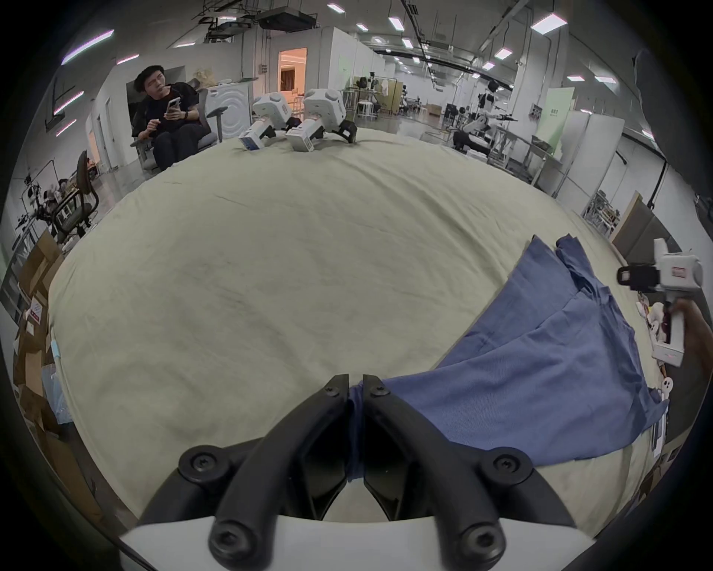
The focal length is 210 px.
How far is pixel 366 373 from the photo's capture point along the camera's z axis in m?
0.145

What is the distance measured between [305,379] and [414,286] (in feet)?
0.433

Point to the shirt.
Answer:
(540,366)

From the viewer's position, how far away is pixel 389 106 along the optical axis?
16.318ft

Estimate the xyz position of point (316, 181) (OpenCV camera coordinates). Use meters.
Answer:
(-0.070, -0.184, 0.337)

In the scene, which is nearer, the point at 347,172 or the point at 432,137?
the point at 347,172

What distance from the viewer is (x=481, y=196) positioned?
406 millimetres

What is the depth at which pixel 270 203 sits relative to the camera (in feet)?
0.908

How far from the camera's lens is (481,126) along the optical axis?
253.8 centimetres

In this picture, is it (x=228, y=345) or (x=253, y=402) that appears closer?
(x=253, y=402)

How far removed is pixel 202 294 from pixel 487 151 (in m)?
4.127

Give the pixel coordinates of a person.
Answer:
(165,116)

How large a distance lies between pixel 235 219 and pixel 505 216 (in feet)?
1.643

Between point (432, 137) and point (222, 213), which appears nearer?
point (222, 213)

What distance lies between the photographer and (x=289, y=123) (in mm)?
529

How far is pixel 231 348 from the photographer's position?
14.2 cm

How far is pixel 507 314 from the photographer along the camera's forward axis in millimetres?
184

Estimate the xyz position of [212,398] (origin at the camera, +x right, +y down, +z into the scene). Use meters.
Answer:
(-0.105, 0.082, 0.115)

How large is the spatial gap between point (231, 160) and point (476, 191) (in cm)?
62.4
